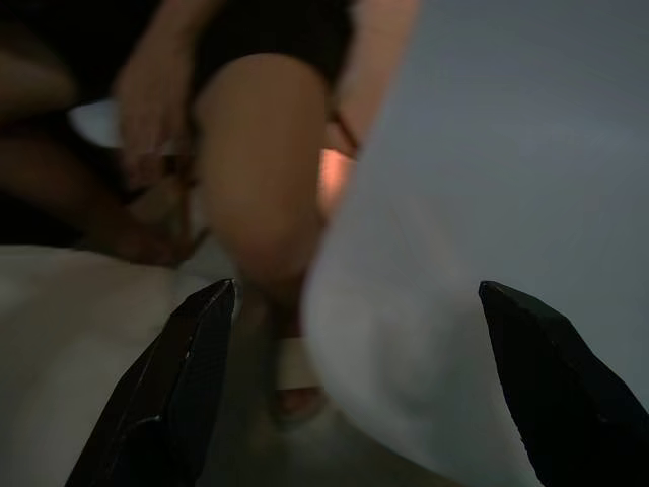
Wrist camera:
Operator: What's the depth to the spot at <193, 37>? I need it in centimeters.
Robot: 47.5 centimeters
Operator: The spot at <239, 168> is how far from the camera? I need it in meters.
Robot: 0.383 meters
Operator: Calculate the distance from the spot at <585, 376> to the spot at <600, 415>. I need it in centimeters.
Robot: 0.8 centimeters
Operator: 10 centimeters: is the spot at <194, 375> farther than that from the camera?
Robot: Nope
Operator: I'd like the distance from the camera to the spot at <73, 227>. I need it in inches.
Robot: 34.7 inches
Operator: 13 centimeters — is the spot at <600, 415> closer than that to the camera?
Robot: Yep
